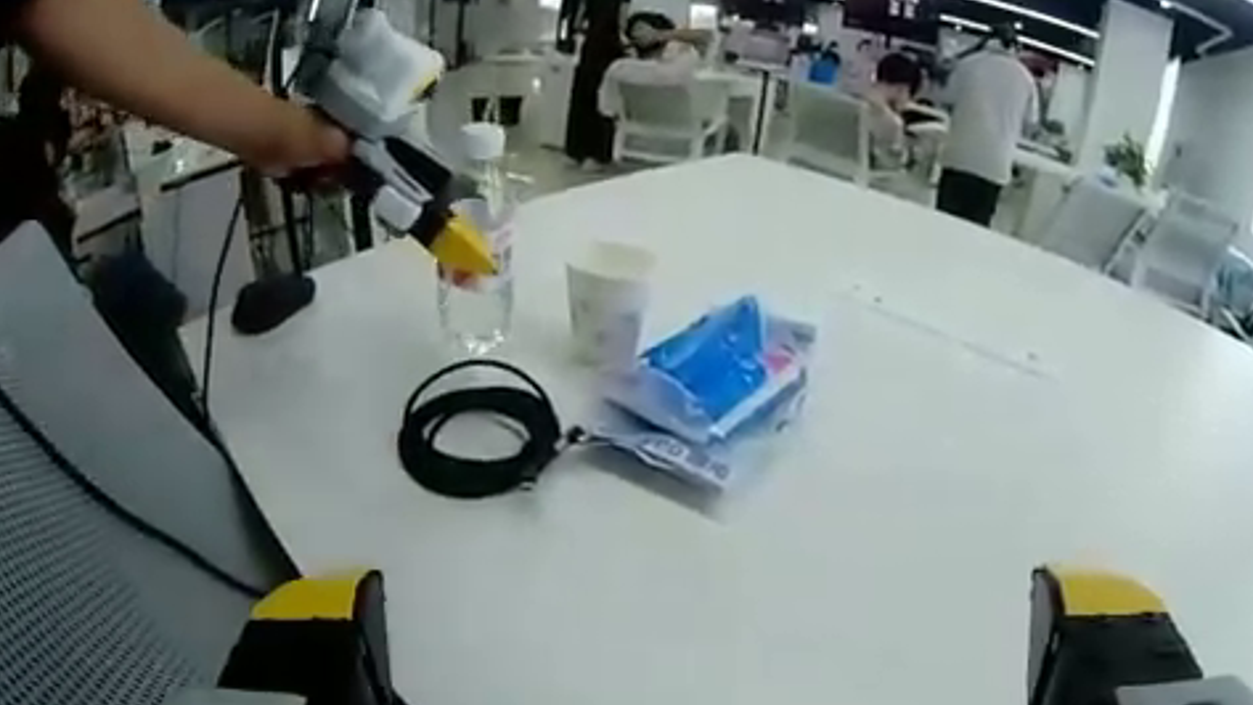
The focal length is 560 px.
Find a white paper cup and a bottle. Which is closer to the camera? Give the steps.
White paper cup: at (615, 274), depth: about 43.7 cm
Bottle: at (472, 306), depth: about 38.4 cm
Comparison: 38.4 < 43.7
Closer: bottle
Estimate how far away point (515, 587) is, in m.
0.258
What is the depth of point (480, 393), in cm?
37.8
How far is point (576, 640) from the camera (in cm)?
23.7
